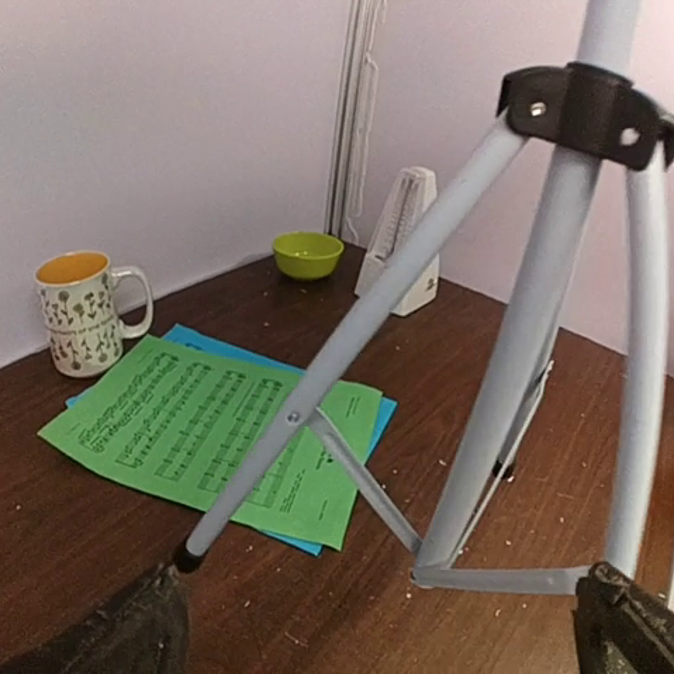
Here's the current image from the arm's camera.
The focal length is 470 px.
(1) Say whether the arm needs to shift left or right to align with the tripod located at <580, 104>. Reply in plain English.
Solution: In this image, the tripod located at <580, 104> sits on the gripper's right.
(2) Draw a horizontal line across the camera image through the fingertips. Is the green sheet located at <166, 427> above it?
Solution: Yes.
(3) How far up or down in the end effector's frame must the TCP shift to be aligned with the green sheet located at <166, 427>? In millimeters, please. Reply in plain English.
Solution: The gripper's vertical error to the green sheet located at <166, 427>, expressed in its own frame, is 154 mm down.
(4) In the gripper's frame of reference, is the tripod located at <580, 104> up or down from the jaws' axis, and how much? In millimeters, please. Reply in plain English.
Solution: For the arm to point straight at the tripod located at <580, 104>, its up/down shift in the gripper's frame is 105 mm up.
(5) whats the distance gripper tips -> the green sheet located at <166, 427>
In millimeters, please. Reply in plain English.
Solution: The distance separating the green sheet located at <166, 427> from the fingertips is 388 mm.
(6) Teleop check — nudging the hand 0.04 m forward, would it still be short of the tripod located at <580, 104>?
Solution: yes
